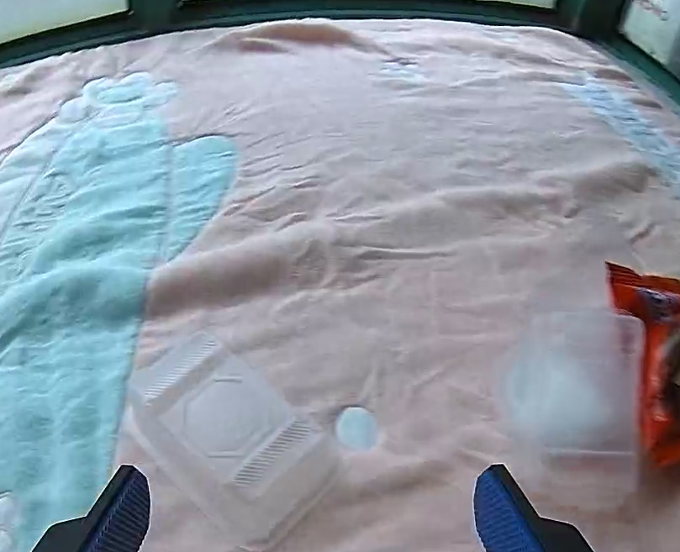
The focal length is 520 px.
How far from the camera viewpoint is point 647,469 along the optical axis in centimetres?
21.2

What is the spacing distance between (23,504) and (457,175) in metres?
0.324

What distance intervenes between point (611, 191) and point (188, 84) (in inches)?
13.92

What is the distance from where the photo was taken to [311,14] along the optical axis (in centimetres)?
54.1

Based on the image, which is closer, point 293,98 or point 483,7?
point 293,98

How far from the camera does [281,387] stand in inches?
8.83

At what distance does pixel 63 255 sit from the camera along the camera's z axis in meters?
0.263

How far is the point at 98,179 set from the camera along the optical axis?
0.312m

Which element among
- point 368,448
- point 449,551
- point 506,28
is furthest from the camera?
point 506,28

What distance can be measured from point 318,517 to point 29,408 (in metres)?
0.139

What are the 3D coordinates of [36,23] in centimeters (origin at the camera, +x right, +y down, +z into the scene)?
(-32.3, -29.1, 44.9)

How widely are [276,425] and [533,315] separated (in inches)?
6.28

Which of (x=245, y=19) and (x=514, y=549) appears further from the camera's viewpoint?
(x=245, y=19)

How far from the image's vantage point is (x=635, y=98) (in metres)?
0.529

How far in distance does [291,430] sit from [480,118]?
330 millimetres

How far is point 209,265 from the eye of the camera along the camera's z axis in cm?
26.3

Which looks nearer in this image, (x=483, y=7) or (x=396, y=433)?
(x=396, y=433)

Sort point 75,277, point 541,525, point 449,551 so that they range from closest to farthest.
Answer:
point 541,525
point 449,551
point 75,277

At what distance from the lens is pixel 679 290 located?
0.244m

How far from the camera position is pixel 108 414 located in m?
0.204

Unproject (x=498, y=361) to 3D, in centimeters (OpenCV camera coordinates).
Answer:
(7.9, 4.1, 24.8)

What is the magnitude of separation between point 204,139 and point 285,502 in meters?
0.258

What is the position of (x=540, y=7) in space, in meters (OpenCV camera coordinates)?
(0.311, -0.423, 0.685)
